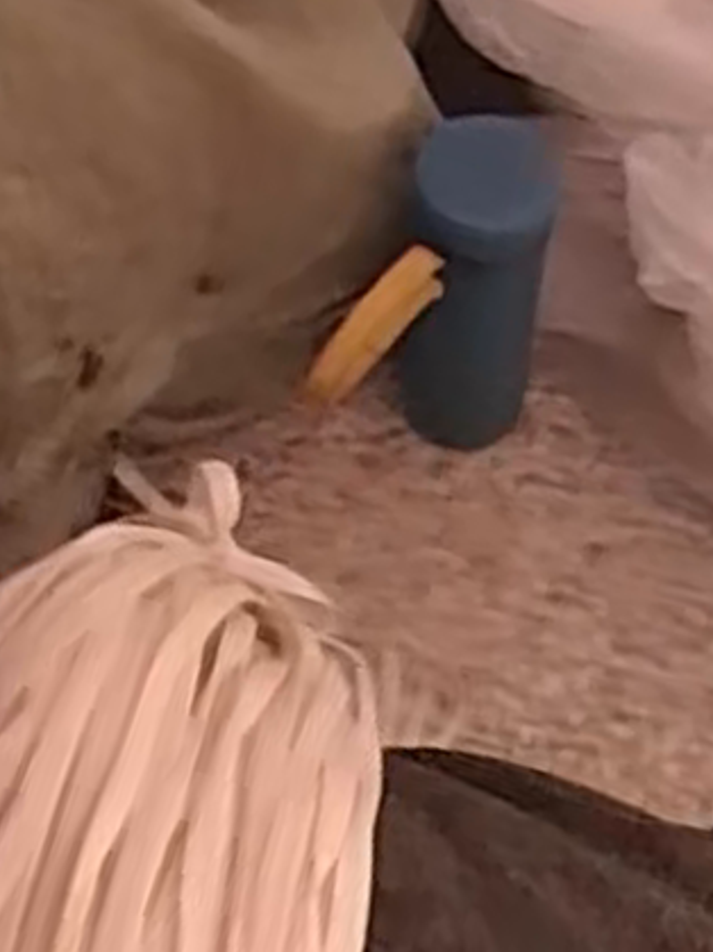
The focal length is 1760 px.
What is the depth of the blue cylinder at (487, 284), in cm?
85.6
